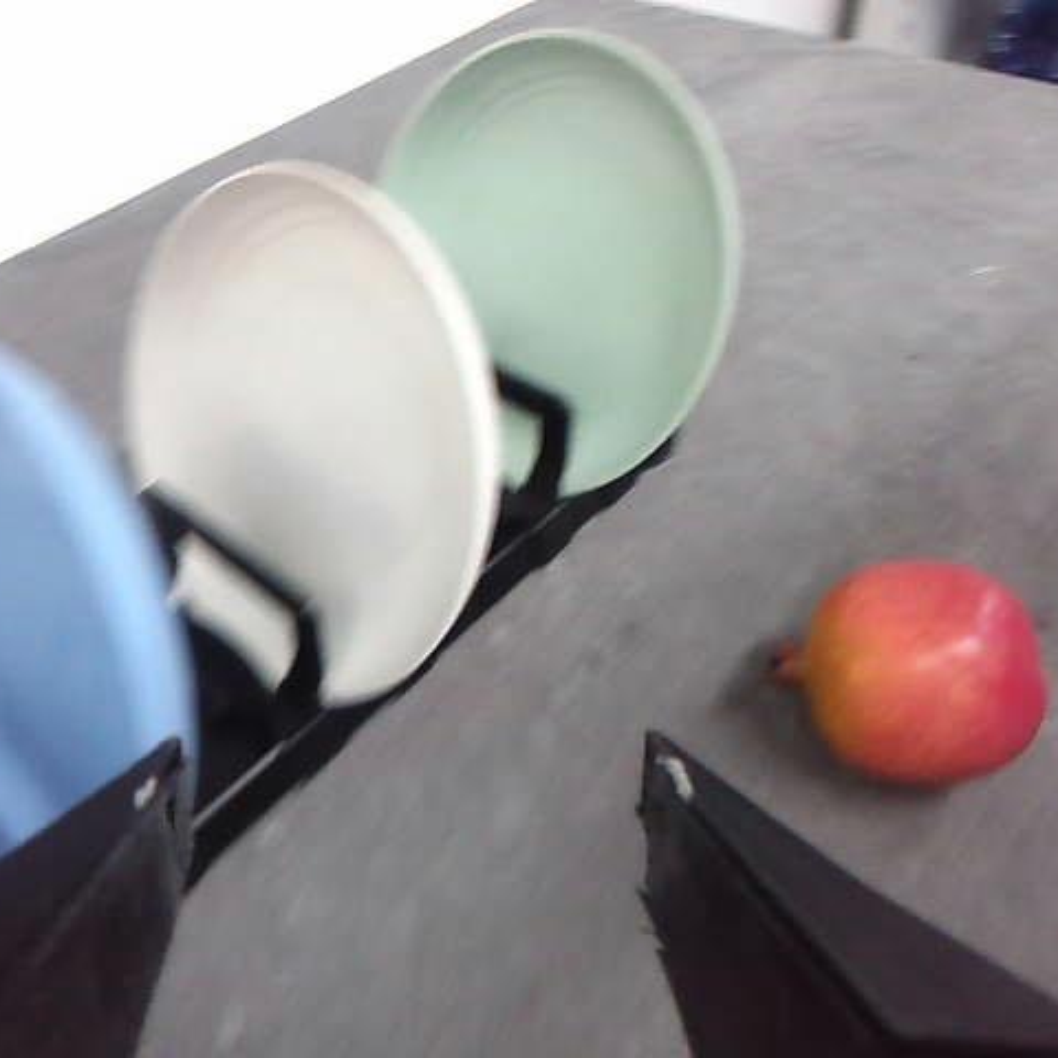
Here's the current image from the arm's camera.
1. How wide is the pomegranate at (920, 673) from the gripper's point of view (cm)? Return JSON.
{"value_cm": 8.2}
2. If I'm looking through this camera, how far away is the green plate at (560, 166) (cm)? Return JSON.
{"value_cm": 46.4}
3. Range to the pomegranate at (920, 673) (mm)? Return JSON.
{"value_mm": 338}
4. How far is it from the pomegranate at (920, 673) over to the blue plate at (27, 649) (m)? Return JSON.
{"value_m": 0.314}
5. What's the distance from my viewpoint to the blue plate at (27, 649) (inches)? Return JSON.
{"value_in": 14.5}
